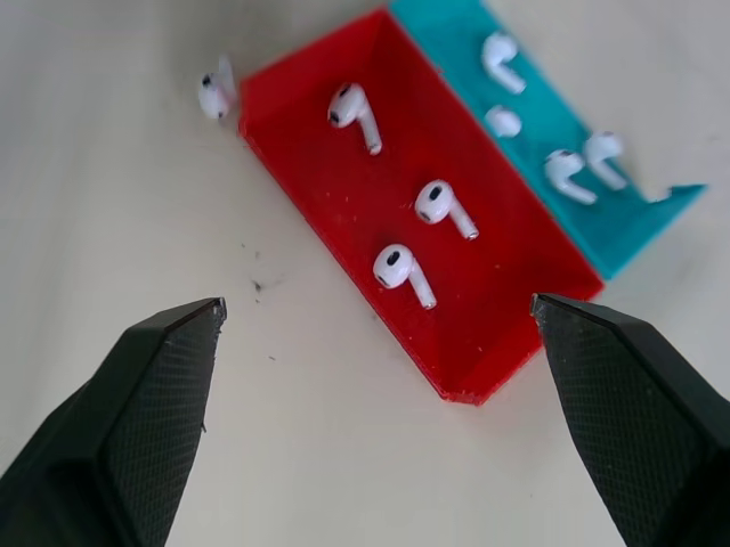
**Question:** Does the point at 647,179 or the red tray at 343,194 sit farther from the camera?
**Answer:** the point at 647,179

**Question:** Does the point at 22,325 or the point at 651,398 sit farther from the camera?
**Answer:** the point at 22,325

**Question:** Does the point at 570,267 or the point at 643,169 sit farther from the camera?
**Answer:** the point at 643,169

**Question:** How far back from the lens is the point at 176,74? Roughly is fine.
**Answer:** ~9 inches

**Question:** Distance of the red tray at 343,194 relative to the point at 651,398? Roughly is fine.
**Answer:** ~7 inches

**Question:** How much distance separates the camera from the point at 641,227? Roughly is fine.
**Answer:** ~9 inches

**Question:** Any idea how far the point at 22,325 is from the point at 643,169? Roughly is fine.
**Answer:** ~12 inches

